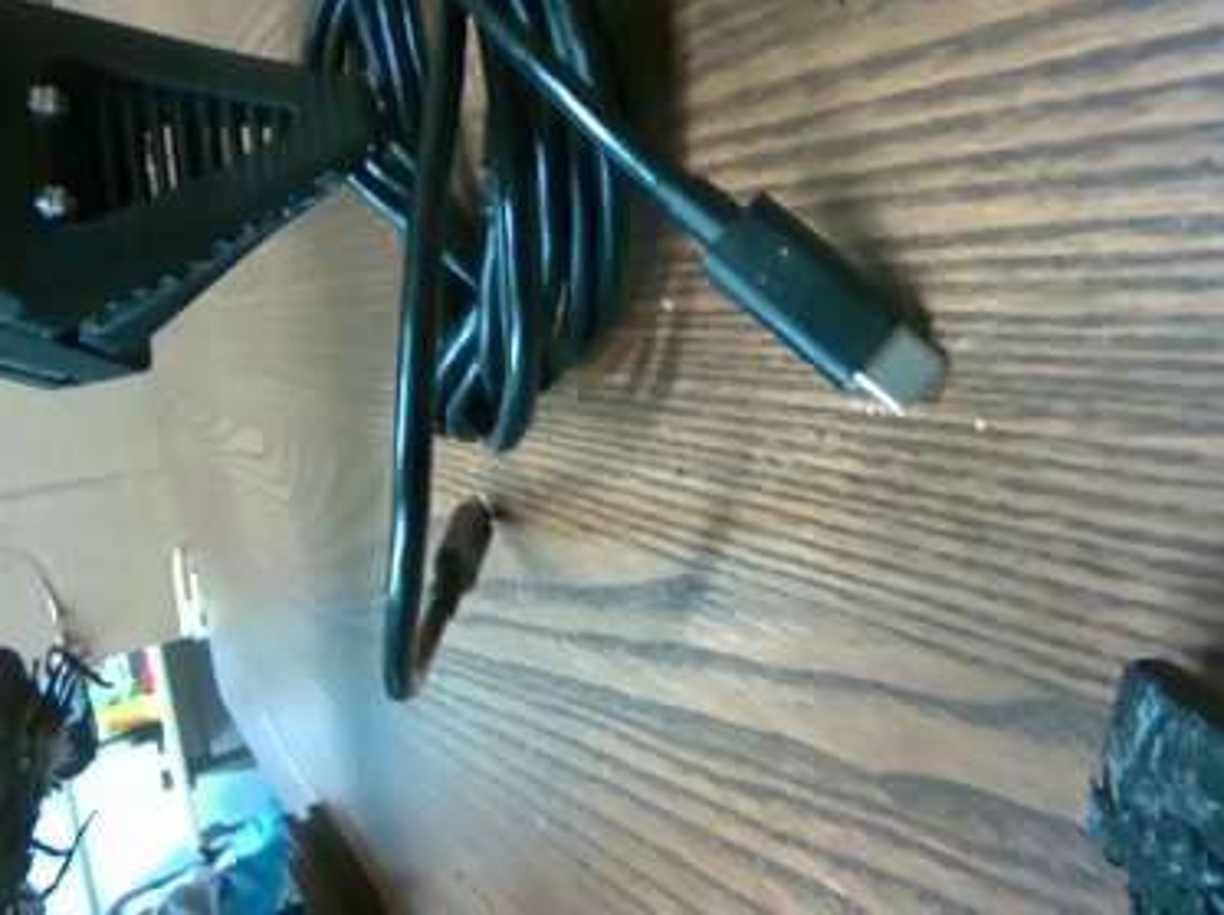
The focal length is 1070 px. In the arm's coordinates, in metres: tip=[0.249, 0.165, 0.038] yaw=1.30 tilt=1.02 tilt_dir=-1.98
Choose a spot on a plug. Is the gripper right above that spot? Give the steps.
Plug: at (776, 264)
Going straight down, the gripper lands at: (988, 555)
Offset right in the image ~ -0.024 m
Offset up in the image ~ 0.031 m
Image right, in the arm's axes = (cos(yaw), sin(yaw)) = (cos(1.30), sin(1.30)) = (0.267, 0.964)
Image up, in the arm's axes = (-sin(yaw), cos(yaw)) = (-0.964, 0.267)
Move = offset right * image right + offset up * image up = -0.024 * (0.267, 0.964) + 0.031 * (-0.964, 0.267) = (-0.036, -0.015) m
Target = tip + move = (0.249, 0.165) + (-0.036, -0.015) = (0.213, 0.150) m
Distance to move = sqrt((-0.036)**2 + (-0.015)**2) = 0.039 m
Lined up (within 0.02 m)? 0.039 >= 0.02, so no
